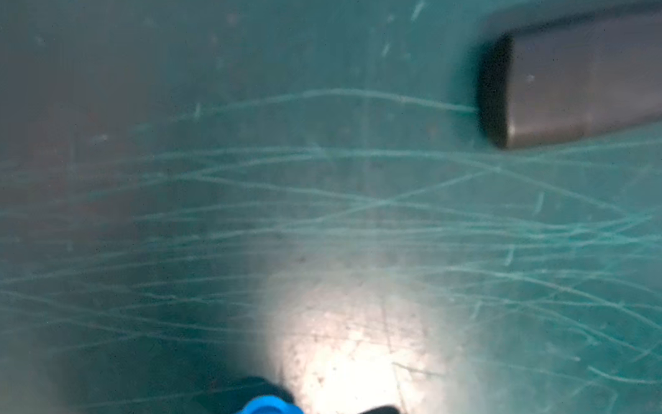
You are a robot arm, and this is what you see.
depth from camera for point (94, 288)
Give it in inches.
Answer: Roughly 2.9 inches.
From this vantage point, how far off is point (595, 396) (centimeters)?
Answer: I'd say 11.5 centimeters.
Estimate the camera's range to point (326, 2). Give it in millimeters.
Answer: I'd say 79 millimeters.
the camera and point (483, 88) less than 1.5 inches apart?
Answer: nope
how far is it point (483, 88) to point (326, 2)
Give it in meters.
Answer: About 0.033 meters, straight-line.
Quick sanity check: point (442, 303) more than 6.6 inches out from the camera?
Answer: nope
